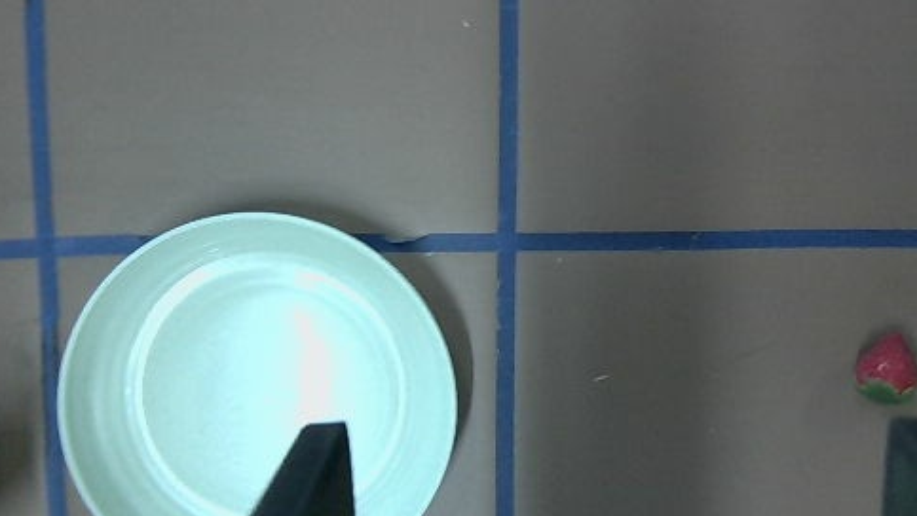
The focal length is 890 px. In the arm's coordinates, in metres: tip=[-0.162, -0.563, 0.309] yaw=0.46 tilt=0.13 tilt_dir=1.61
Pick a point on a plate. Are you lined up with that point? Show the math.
Plate: pixel (247, 327)
Going straight down, the gripper lands at: (557, 247)
Error right in the picture ≈ -0.162 m
Error up in the picture ≈ -0.038 m
Picture right, in the arm's axes = (cos(yaw), sin(yaw)) = (cos(0.46), sin(0.46)) = (0.896, 0.444)
Picture up, in the arm's axes = (-sin(yaw), cos(yaw)) = (-0.444, 0.896)
Move = error right · picture right + error up · picture up = -0.162 · (0.896, 0.444) + (-0.038) · (-0.444, 0.896) = (-0.128, -0.106) m
Target = tip + move = (-0.162, -0.563) + (-0.128, -0.106) = (-0.290, -0.669) m
Length of the move = √((-0.128)² + (-0.106)²) = 0.166 m
Lined up (within 0.02 m)? 0.166 ≥ 0.02, so no
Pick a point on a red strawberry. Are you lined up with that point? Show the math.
Red strawberry: pixel (889, 374)
Going straight down, the gripper lands at: (557, 247)
Error right in the picture ≈ 0.171 m
Error up in the picture ≈ -0.067 m
Picture right, in the arm's axes = (cos(yaw), sin(yaw)) = (cos(0.46), sin(0.46)) = (0.896, 0.444)
Picture up, in the arm's axes = (-sin(yaw), cos(yaw)) = (-0.444, 0.896)
Move = error right · picture right + error up · picture up = 0.171 · (0.896, 0.444) + (-0.067) · (-0.444, 0.896) = (0.183, 0.016) m
Target = tip + move = (-0.162, -0.563) + (0.183, 0.016) = (0.021, -0.547) m
Length of the move = √(0.183² + 0.016²) = 0.184 m
Lined up (within 0.02 m)? 0.184 ≥ 0.02, so no
